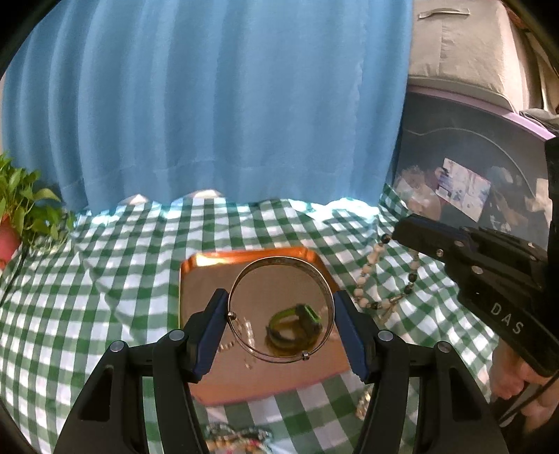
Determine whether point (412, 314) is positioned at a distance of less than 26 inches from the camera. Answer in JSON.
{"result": true}
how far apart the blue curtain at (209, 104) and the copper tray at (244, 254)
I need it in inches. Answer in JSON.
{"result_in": 14.2}
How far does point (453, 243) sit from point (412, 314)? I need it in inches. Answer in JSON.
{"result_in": 11.4}
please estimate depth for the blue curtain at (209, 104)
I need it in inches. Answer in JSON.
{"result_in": 16.5}
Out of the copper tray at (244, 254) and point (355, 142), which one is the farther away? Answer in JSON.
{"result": "point (355, 142)"}
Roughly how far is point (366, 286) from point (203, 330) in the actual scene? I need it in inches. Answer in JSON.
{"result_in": 13.3}
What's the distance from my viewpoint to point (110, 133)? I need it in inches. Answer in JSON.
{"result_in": 13.9}
